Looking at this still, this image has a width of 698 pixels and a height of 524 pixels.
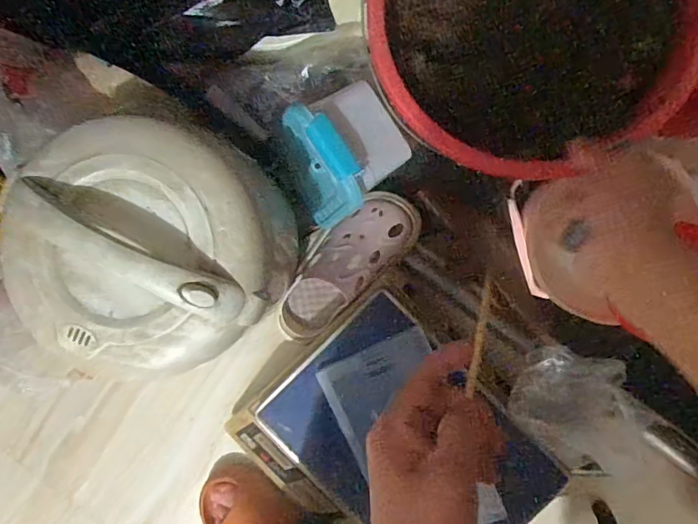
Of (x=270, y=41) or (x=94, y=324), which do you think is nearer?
(x=94, y=324)

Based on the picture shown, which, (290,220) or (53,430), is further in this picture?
(53,430)

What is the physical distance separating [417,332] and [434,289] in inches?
3.85

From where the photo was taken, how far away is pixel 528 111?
47.6 cm

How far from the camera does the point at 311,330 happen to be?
0.72 meters

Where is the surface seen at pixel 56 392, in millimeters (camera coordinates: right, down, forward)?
(-415, 185, 730)

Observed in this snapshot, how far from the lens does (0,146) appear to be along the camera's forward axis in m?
0.57

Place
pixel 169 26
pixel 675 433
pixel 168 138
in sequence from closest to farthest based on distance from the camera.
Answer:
pixel 168 138 → pixel 169 26 → pixel 675 433

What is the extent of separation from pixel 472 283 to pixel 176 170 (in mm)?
407

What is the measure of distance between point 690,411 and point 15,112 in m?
0.89

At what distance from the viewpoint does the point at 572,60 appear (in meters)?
0.47

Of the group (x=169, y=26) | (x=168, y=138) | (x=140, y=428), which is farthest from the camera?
(x=140, y=428)

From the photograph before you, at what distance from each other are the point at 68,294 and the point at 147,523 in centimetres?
47.6

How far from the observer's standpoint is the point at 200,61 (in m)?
0.60

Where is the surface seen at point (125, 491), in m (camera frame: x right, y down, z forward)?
(-0.342, 0.351, 0.789)

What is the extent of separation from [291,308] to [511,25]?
42.4cm

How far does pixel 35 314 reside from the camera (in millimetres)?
486

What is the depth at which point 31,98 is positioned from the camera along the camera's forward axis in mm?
597

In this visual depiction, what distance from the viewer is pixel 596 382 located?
61.4cm

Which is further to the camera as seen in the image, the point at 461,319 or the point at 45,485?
the point at 45,485

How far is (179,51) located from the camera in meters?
0.59

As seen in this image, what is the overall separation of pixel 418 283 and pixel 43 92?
1.673 ft

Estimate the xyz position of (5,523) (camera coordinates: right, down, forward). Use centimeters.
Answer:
(-58.5, 44.6, 87.7)
